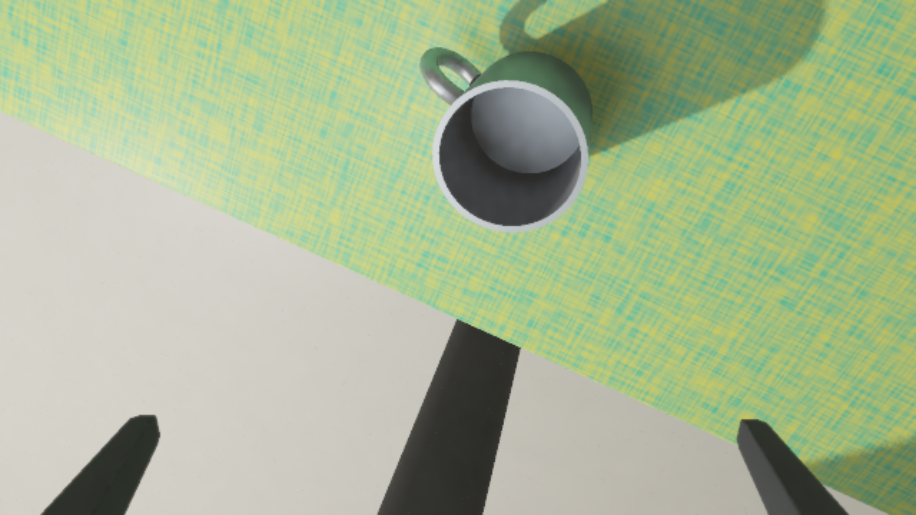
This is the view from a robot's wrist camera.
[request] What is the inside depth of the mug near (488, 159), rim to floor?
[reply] 0.092 m
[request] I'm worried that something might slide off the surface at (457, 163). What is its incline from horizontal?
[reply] 90 degrees
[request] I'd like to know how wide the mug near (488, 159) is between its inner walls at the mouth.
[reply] 0.071 m
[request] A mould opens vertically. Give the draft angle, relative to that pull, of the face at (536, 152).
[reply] 90 degrees
